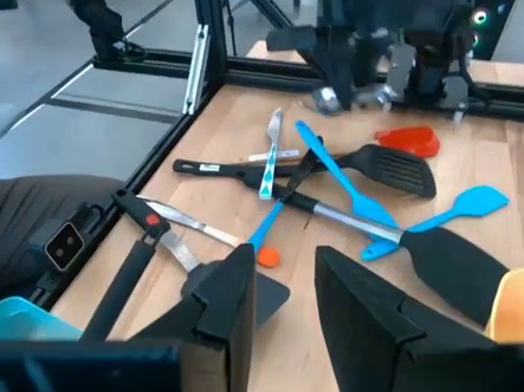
Input: In terms of the image's left and right, which way does the blue utensil at (366, 207) go to reach the teal-handled utensil at (482, 200)?
Output: Right.
Input: Assess: does a 70cm forward motion of the gripper leave the fingertips short of the blue utensil at (366, 207)? Return a boolean.
Output: False
